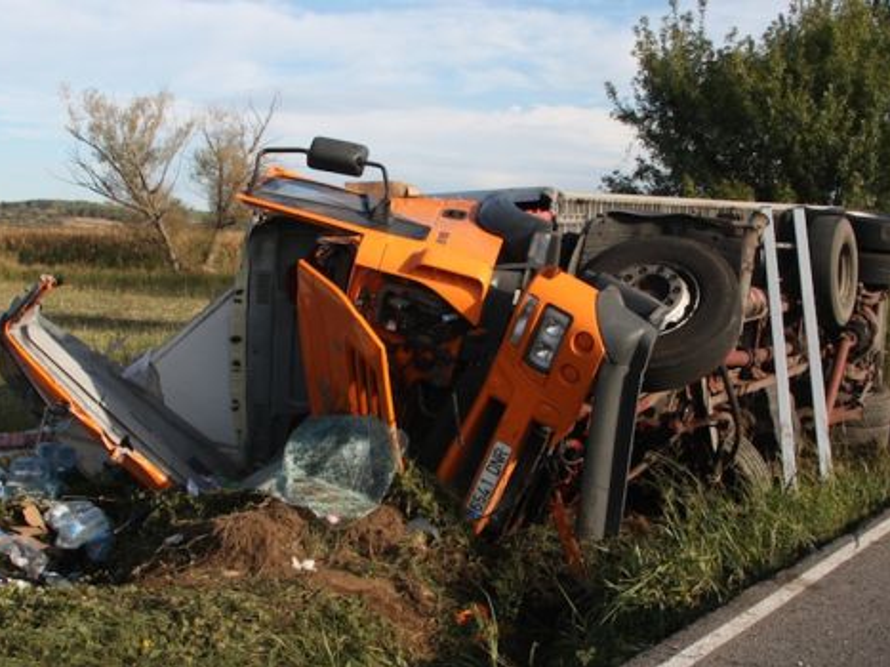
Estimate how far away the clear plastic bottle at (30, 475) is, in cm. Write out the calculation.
Opposite edges: (8, 465), (61, 485)
Actual size ~ 32.8 cm
Apparent size = sqrt((61 - 8)**2 + (485 - 465)**2) = 57 px
Focal length ~ 1310 px
Distance from the camera = focal length * actual size / apparent size = 1310 * 32.8 / 57 = 753.8 cm
